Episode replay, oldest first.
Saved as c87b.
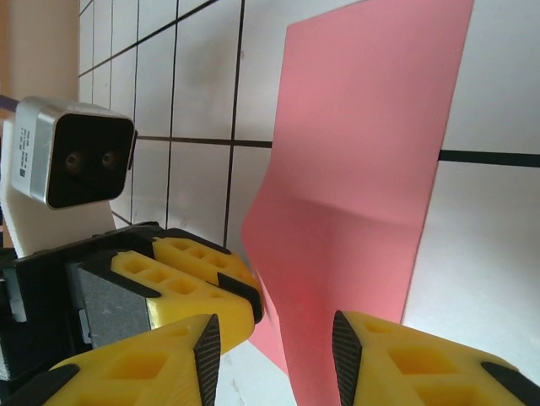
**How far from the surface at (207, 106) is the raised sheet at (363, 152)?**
142 millimetres

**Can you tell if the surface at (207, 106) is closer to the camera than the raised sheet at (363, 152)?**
nope

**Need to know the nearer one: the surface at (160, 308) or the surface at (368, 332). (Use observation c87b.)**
Should be the surface at (368, 332).

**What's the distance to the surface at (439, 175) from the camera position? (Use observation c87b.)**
I'd estimate 122 millimetres.

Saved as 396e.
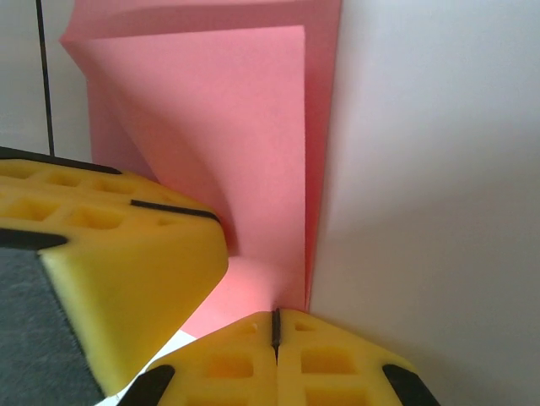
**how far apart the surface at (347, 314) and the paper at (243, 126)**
Roughly 52 millimetres.

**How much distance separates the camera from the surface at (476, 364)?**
70 millimetres.

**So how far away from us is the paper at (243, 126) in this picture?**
Roughly 75 millimetres.

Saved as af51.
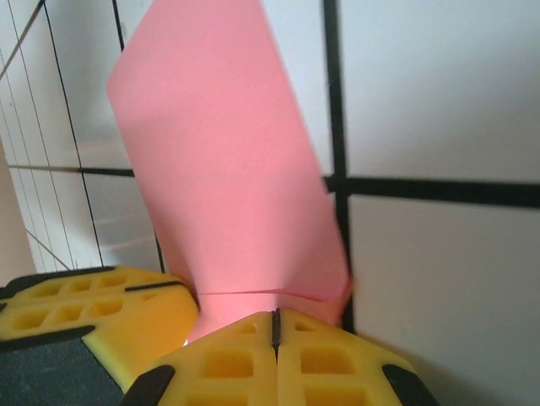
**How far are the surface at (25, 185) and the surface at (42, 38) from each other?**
It comes to 278 millimetres.

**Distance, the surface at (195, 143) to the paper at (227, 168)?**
The distance is about 18 millimetres.

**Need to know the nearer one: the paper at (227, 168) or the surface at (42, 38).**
The paper at (227, 168) is nearer.

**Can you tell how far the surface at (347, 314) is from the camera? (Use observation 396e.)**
It's 84 millimetres away.

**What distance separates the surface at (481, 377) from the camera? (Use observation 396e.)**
I'd say 70 millimetres.

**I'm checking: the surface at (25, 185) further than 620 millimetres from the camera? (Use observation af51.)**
nope

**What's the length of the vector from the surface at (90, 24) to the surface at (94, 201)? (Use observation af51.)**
Roughly 104 millimetres.

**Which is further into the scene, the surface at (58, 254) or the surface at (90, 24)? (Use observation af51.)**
It's the surface at (58, 254).

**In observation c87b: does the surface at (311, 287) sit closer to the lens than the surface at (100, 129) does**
nope

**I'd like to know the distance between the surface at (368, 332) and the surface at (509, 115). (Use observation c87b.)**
Just about 84 millimetres.

